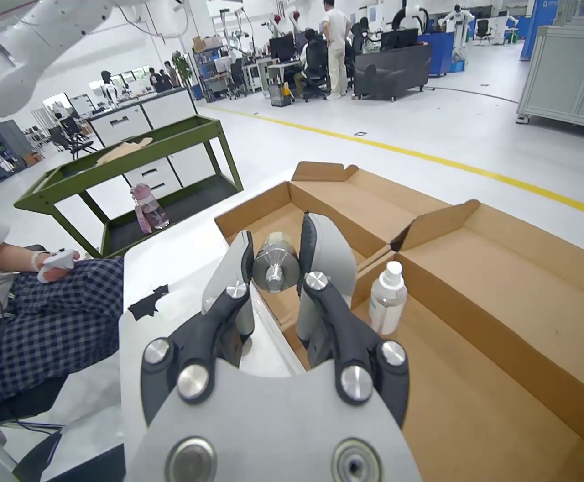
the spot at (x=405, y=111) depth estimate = 9.6 feet.
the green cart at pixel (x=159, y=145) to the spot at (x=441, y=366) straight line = 3.1 feet.
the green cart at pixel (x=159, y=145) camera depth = 2.5 feet.
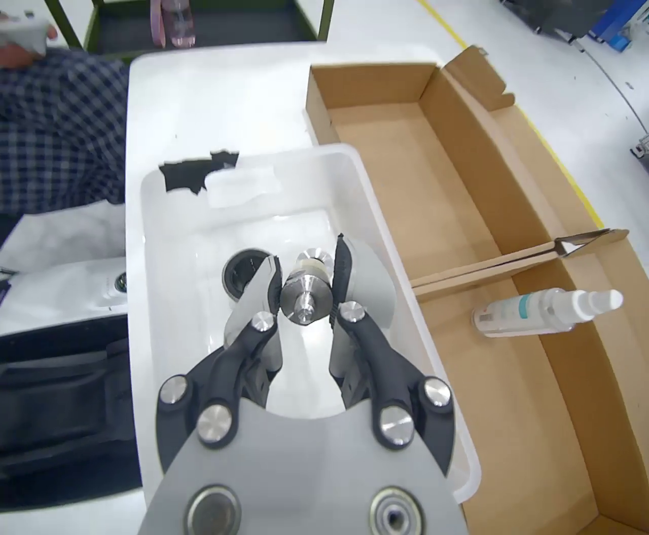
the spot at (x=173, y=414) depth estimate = 0.2 feet.
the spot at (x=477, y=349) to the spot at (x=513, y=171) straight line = 0.8 feet.
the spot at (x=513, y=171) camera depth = 1.0 feet.
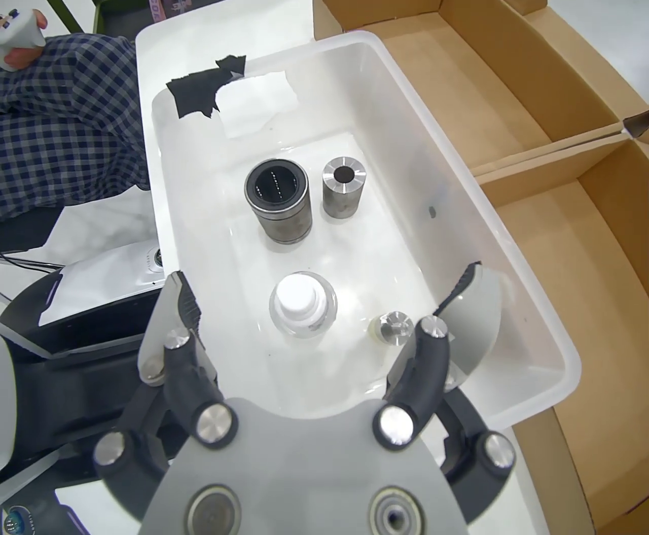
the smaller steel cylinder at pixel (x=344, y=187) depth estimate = 0.7 feet.
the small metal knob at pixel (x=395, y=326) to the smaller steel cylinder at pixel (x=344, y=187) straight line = 0.4 feet.
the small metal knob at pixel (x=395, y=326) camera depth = 0.6 feet.
